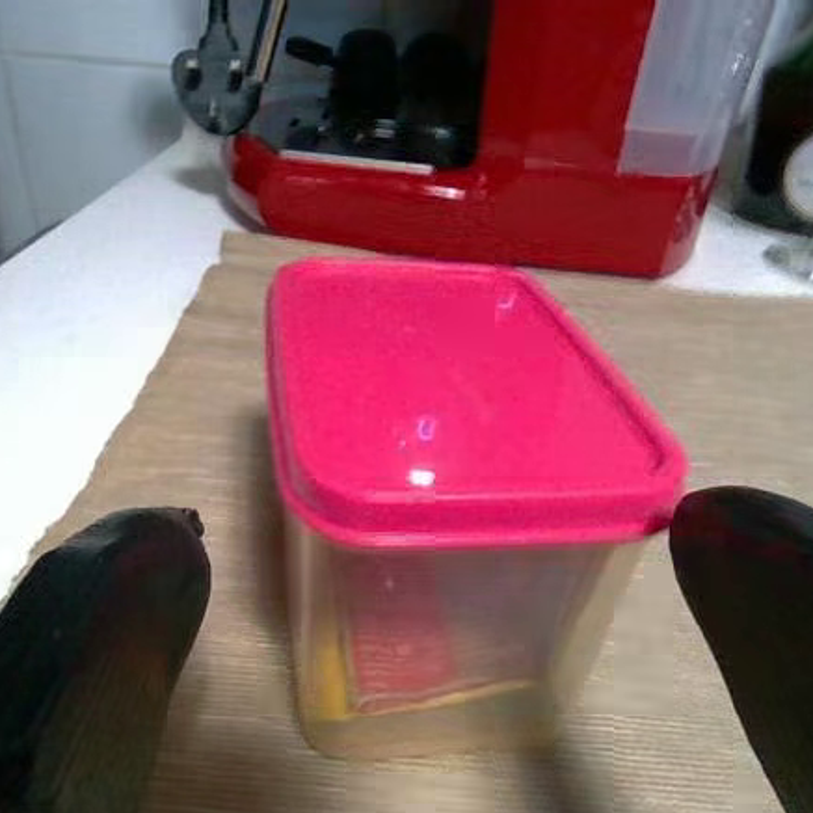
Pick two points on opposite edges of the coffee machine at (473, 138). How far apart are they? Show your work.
Real size: about 25.8 cm
Edge pixels: (229, 138), (724, 138)
Size in pixels = 724 - 229 = 495 px
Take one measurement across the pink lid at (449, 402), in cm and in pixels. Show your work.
Real size: about 6.7 cm
Edge pixels: (270, 402), (642, 402)
Size in pixels = 642 - 270 = 372 px
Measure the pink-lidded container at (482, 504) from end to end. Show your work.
Real size: about 11.1 cm
Edge pixels: (462, 267), (504, 745)
Size in pixels = sqrt((504 - 462)^2 + (745 - 267)^2) = 480 px
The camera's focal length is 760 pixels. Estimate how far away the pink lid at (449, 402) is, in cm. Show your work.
Depth = focal length * real size / size in pixels = 760 * 6.7 / 372 = 13.7 cm
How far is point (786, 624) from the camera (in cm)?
7.8
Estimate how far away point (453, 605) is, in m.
0.126
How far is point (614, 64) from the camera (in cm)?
33.9
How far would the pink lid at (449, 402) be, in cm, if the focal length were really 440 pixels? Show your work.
Depth = focal length * real size / size in pixels = 440 * 6.7 / 372 = 7.9 cm
